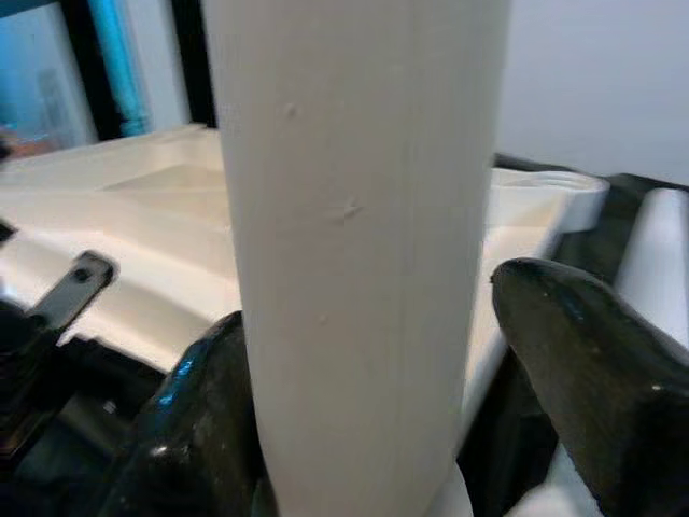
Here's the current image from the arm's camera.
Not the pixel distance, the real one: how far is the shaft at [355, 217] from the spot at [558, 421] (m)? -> From the shaft at [355, 217] to the spot at [558, 421] it is 0.047 m.
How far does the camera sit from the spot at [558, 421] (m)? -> The spot at [558, 421] sits 0.069 m from the camera.
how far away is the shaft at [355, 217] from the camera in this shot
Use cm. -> The z-distance from the camera to the shaft at [355, 217] is 5.6 cm.
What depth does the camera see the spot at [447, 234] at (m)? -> Measured from the camera, the spot at [447, 234] is 0.061 m away.
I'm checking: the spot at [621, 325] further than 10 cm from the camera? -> no
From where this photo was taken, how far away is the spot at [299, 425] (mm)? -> Relative to the camera, the spot at [299, 425] sits at a depth of 67 mm.
